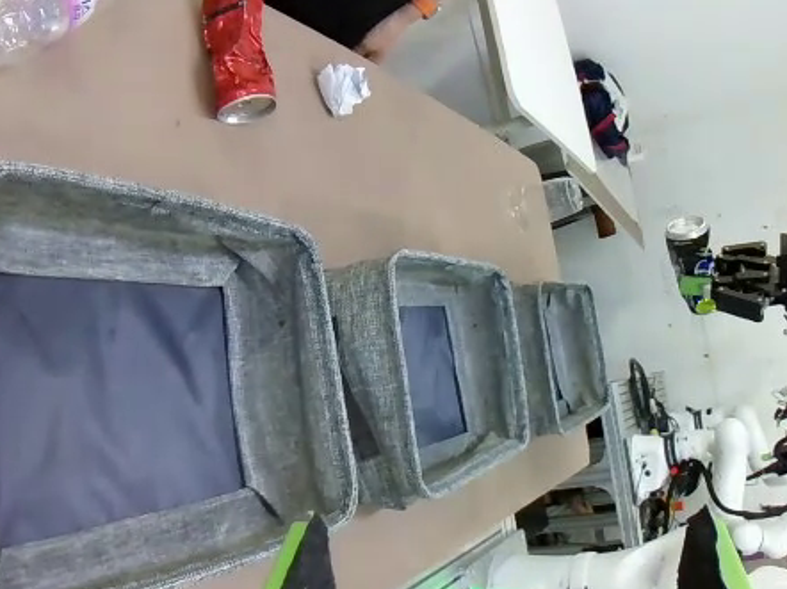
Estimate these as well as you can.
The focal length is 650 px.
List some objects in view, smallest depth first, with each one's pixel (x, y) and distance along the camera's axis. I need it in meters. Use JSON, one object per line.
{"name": "gray fabric basket", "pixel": [369, 299], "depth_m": 0.534}
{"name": "crumpled white paper", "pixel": [342, 86], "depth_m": 0.627}
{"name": "gray fabric basket", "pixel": [559, 338], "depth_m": 1.121}
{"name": "dark backpack", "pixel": [604, 104], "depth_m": 2.412}

